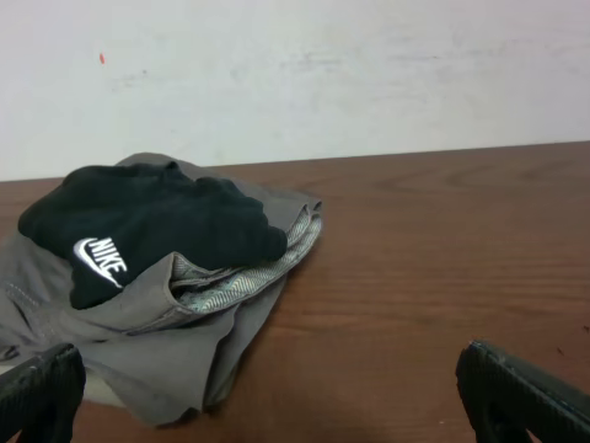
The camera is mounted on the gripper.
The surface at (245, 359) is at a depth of 304 millimetres.
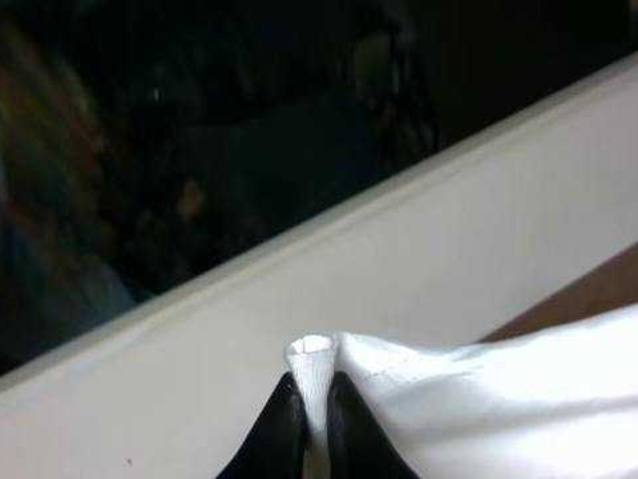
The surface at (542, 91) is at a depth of 825 millimetres.
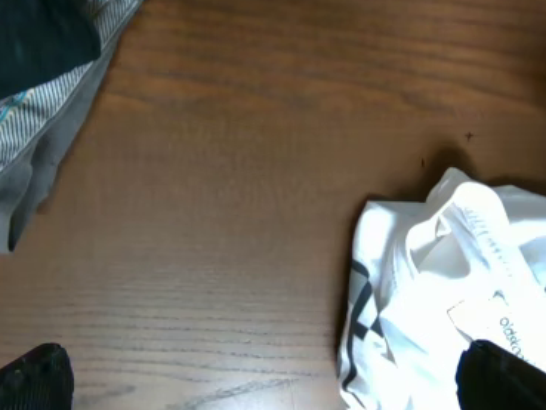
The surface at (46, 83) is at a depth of 246 millimetres.
